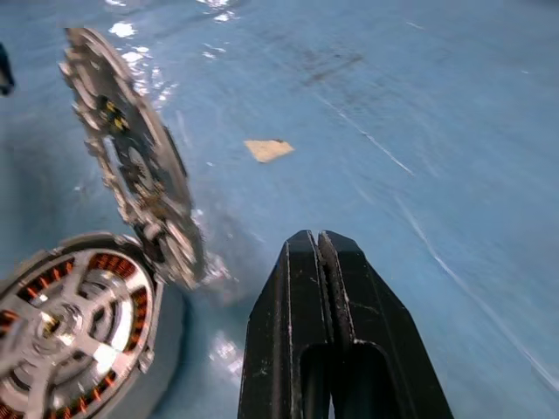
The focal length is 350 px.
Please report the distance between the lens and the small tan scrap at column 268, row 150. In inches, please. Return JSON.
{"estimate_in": 9.2}
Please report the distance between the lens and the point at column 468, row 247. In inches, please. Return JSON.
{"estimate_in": 6.6}
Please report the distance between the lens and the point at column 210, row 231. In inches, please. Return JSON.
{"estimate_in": 7.9}
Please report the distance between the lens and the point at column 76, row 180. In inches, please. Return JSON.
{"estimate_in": 9.7}
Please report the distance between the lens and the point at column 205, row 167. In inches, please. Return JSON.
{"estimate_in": 9.1}
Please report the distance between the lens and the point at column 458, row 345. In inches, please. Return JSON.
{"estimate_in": 5.5}
